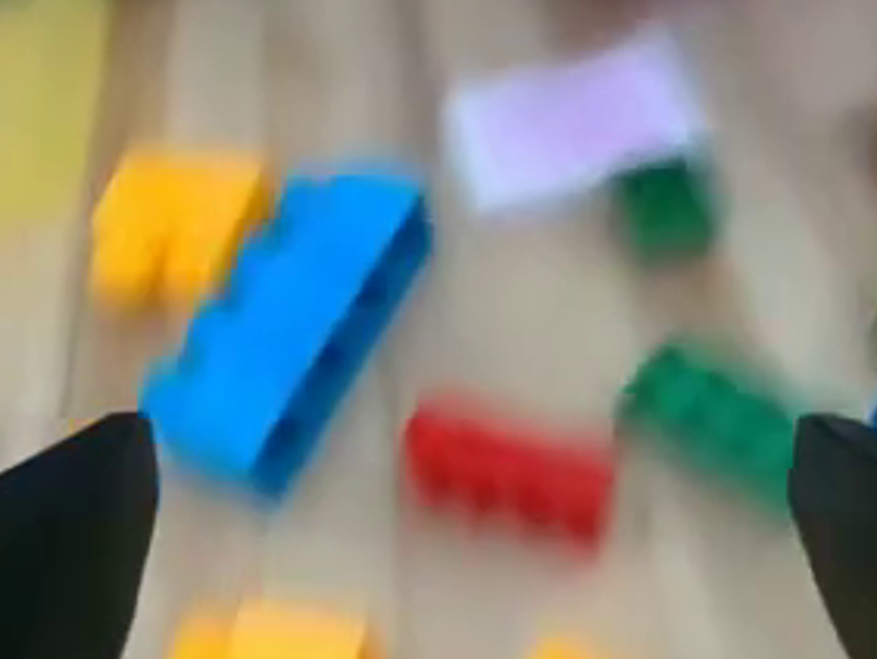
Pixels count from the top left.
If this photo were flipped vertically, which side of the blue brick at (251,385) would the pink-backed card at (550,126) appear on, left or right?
Right.

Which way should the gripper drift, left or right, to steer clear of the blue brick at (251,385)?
Right.

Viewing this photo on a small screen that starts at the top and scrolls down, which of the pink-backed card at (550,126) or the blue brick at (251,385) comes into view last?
The blue brick.

